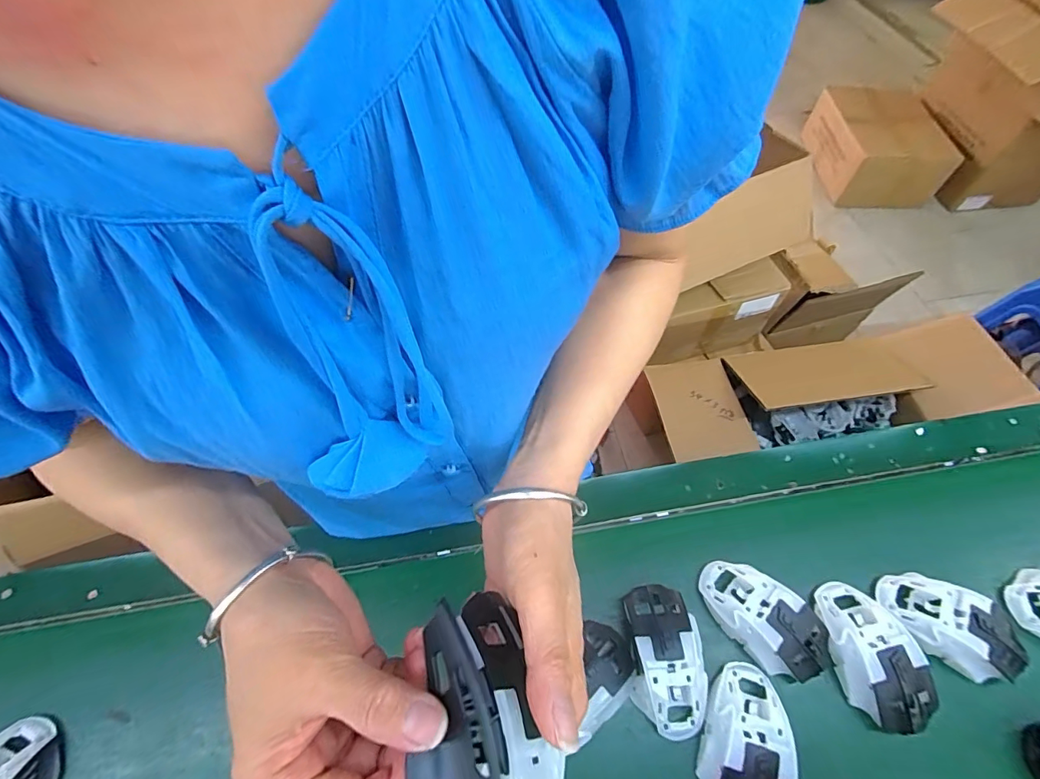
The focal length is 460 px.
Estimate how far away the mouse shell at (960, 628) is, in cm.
40.7
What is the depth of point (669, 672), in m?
0.39
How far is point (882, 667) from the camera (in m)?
0.39
